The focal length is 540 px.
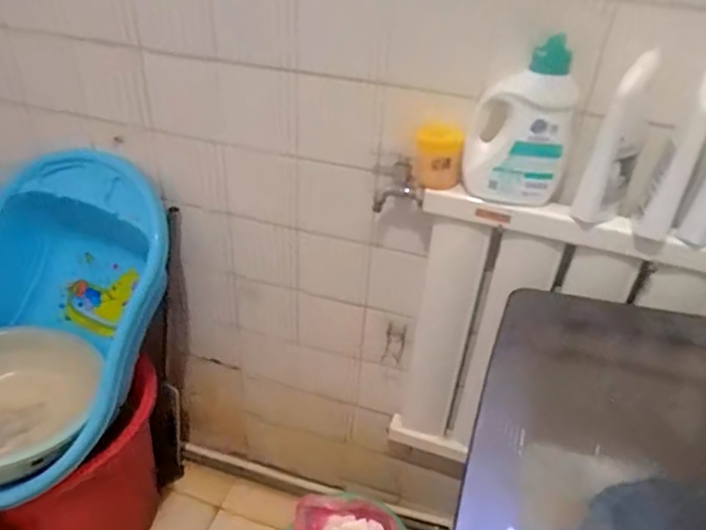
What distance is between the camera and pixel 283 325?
1.318 meters

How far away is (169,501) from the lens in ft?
5.509

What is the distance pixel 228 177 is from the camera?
1.136m

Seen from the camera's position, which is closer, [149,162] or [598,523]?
[598,523]

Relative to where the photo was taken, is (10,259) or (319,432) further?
(319,432)

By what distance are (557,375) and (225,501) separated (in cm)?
110.1

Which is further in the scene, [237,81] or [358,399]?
[358,399]

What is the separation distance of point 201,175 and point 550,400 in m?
0.807

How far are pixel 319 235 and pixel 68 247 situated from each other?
678mm

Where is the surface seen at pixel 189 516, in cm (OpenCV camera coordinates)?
(-49.0, 75.2, 162.2)

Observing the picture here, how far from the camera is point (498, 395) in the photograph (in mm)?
965

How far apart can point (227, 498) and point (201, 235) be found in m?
0.863

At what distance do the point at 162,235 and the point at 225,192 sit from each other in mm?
193

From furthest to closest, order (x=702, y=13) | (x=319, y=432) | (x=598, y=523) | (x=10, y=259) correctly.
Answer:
(x=319, y=432) > (x=10, y=259) > (x=598, y=523) > (x=702, y=13)

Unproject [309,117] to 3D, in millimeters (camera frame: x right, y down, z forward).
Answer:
(-83, -281, 1035)

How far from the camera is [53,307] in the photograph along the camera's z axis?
1417 millimetres

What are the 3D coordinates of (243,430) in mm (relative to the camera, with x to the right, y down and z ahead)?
(-325, 488, 1605)

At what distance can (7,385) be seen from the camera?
4.257ft

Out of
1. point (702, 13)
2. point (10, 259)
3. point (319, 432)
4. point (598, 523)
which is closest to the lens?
point (702, 13)

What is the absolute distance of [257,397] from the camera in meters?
1.518

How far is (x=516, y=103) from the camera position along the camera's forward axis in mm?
777

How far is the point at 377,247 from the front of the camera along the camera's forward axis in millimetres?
1068

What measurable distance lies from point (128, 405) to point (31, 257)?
1.462 feet
